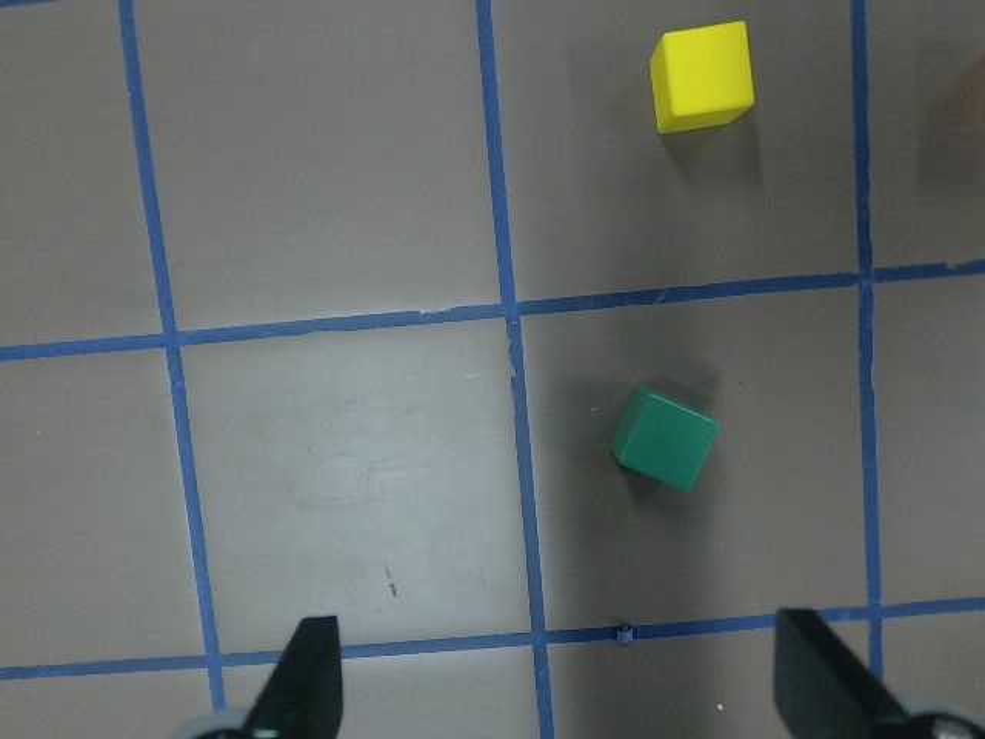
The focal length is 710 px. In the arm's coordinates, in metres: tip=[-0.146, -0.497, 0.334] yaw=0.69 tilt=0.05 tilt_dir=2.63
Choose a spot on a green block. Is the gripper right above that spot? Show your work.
Green block: at (662, 439)
Spot straight below the gripper: (528, 423)
Gap right in the picture: about 0.084 m
Gap up in the picture: about -0.004 m
Picture right, in the arm's axes = (cos(yaw), sin(yaw)) = (cos(0.69), sin(0.69)) = (0.771, 0.637)
Picture up, in the arm's axes = (-sin(yaw), cos(yaw)) = (-0.637, 0.771)
Move = gap right * picture right + gap up * picture up = 0.084 * (0.771, 0.637) + (-0.004) * (-0.637, 0.771) = (0.067, 0.050) m
New position = tip + move = (-0.146, -0.497) + (0.067, 0.050) = (-0.079, -0.447) m
Distance to move = sqrt(0.067^2 + 0.050^2) = 0.084 m
Lined up (within 0.02 m)? 0.084 >= 0.02, so no
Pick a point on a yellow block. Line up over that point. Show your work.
Yellow block: at (699, 65)
Spot straight below the gripper: (528, 423)
Gap right in the picture: about 0.105 m
Gap up in the picture: about 0.221 m
Picture right, in the arm's axes = (cos(yaw), sin(yaw)) = (cos(0.69), sin(0.69)) = (0.771, 0.637)
Picture up, in the arm's axes = (-sin(yaw), cos(yaw)) = (-0.637, 0.771)
Move = gap right * picture right + gap up * picture up = 0.105 * (0.771, 0.637) + 0.221 * (-0.637, 0.771) = (-0.060, 0.237) m
New position = tip + move = (-0.146, -0.497) + (-0.060, 0.237) = (-0.206, -0.260) m
Distance to move = sqrt((-0.060)^2 + 0.237^2) = 0.244 m
Lined up before moving (within 0.02 m)? 0.244 >= 0.02, so no
